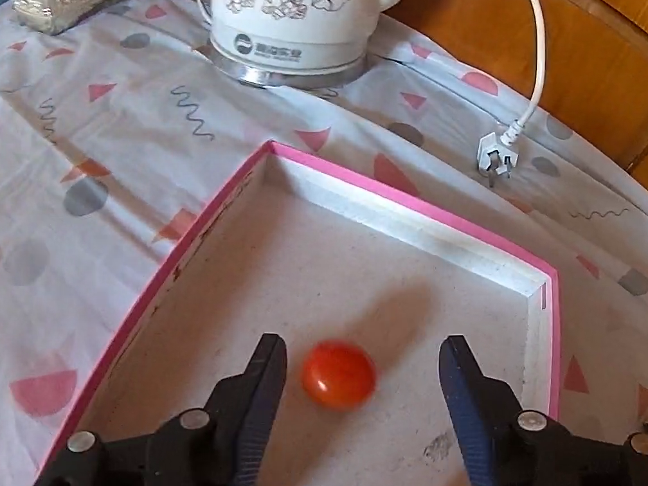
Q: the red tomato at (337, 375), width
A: 31 mm
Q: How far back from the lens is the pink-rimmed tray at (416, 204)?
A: 214 mm
